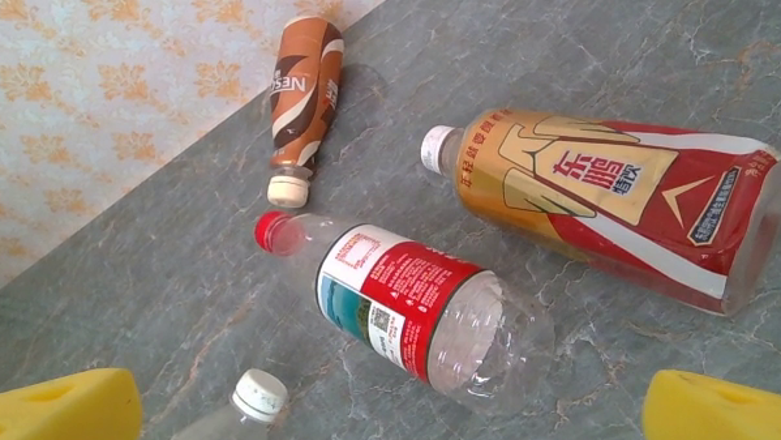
**Question:** Would the gold-and-red wrap at (x=606, y=200) be left of centre in a horizontally flipped copy of this image?
(A) no (B) yes
**Answer:** (B)

**Question:** Someone facing the camera is told to glance toward the gold-and-red wrap at (x=606, y=200). With 12 o'clock straight ahead, should they glance nearer 3 o'clock or 9 o'clock?
(A) 9 o'clock (B) 3 o'clock
**Answer:** (A)

